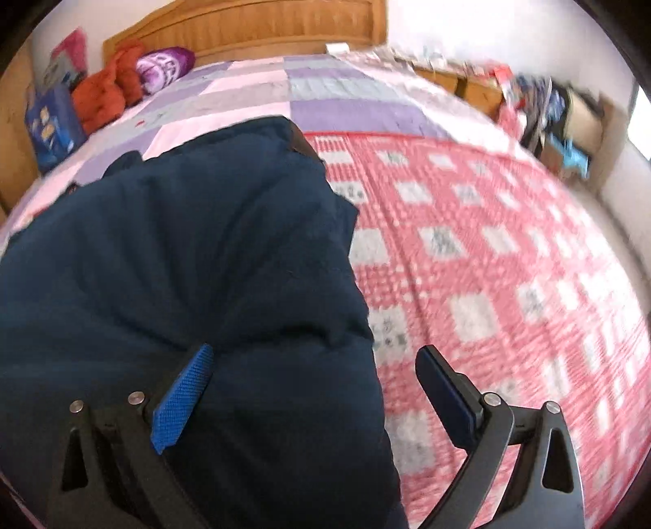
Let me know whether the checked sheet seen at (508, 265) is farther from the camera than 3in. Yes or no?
yes
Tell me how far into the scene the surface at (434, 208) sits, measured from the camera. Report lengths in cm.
approx. 23.7cm
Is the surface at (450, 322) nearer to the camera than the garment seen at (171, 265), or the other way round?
the garment seen at (171, 265)
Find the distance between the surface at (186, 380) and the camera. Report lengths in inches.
approx. 3.2in
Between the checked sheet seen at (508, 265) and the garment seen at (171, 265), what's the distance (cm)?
approx. 28.1cm
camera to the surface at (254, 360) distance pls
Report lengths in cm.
approx. 11.0cm
